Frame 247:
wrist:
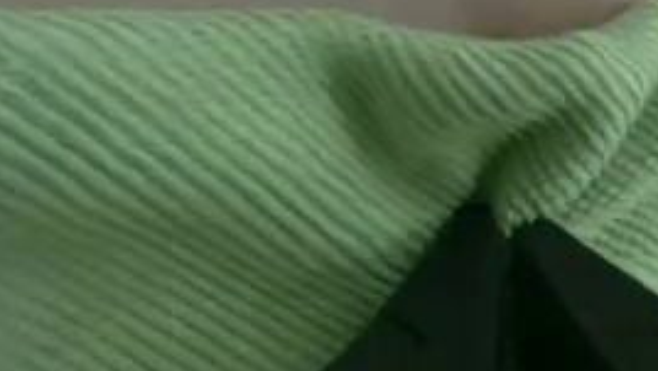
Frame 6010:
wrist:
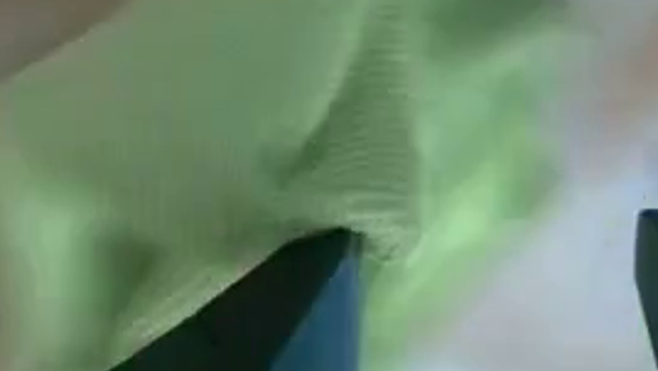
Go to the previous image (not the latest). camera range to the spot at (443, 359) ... 6.6 centimetres
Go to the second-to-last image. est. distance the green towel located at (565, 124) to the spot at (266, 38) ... 3.9 centimetres
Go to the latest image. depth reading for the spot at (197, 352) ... 6.9 centimetres
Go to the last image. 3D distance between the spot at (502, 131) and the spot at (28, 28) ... 13.2 centimetres
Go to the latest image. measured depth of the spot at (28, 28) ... 14.1 centimetres
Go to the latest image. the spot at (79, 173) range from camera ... 14.2 centimetres
